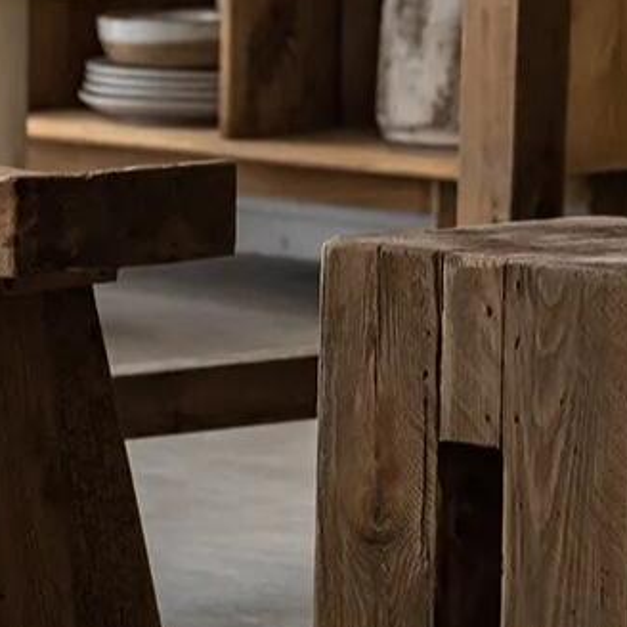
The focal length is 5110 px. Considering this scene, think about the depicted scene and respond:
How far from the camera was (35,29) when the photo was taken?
7151 millimetres

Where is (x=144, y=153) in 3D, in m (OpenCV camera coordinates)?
(-0.23, -0.21, 6.84)

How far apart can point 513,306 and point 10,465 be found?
0.56m

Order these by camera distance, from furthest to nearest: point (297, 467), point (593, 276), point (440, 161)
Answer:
point (440, 161) > point (297, 467) > point (593, 276)

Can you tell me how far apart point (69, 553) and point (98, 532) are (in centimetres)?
4

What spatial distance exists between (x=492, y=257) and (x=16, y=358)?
1.75 feet

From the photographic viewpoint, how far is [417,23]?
6.53 meters

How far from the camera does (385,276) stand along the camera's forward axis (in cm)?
322

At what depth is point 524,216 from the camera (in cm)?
491

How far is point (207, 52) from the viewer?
6.84 m

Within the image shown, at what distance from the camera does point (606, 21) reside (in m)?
6.53

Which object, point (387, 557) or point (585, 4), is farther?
point (585, 4)

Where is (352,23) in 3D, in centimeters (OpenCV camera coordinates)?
(5, -39, 692)

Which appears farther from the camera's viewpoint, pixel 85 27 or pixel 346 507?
pixel 85 27

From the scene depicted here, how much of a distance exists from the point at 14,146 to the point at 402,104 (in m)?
0.51

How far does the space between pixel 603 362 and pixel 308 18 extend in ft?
12.3

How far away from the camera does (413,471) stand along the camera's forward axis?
3.21m

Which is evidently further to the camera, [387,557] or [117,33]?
[117,33]

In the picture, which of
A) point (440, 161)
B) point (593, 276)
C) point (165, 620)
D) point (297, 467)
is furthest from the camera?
point (440, 161)

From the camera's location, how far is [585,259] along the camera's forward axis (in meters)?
3.16

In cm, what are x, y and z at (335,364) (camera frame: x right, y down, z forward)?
(1, 3, 326)

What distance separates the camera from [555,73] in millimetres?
4875

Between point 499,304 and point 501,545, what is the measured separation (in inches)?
7.4
